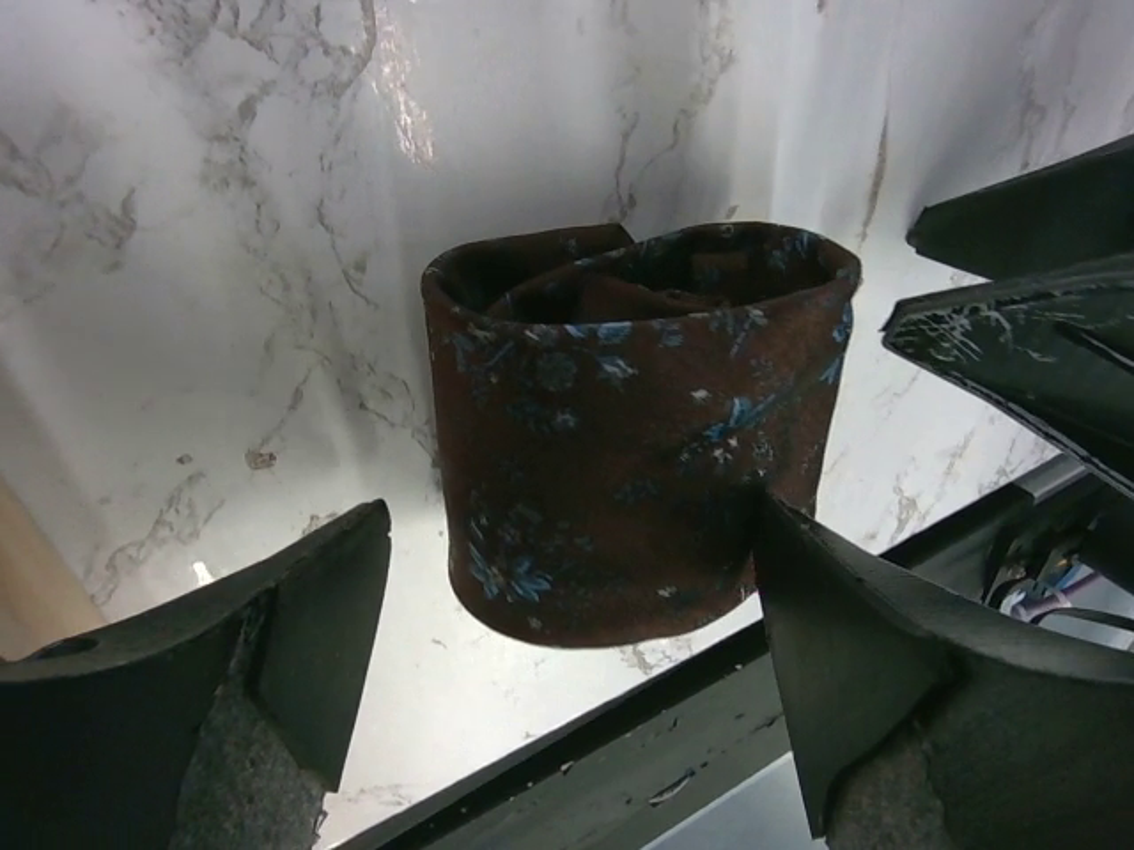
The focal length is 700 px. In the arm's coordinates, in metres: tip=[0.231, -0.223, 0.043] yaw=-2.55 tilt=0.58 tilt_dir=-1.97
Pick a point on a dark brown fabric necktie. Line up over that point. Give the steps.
Dark brown fabric necktie: at (624, 381)
Where the gripper would land: (569, 515)
Gap right in the image ≈ 0.000 m
Gap up in the image ≈ 0.042 m
Image right, in the arm's axes = (cos(yaw), sin(yaw)) = (cos(-2.55), sin(-2.55)) = (-0.830, -0.558)
Image up, in the arm's axes = (-sin(yaw), cos(yaw)) = (0.558, -0.830)
Move = gap right × image right + gap up × image up = 0.000 × (-0.830, -0.558) + 0.042 × (0.558, -0.830) = (0.023, -0.035) m
New position = tip + move = (0.231, -0.223) + (0.023, -0.035) = (0.254, -0.258) m
Length of the move = √(0.023² + (-0.035)²) = 0.042 m
Lined up already (within 0.02 m)? 0.042 ≥ 0.02, so no
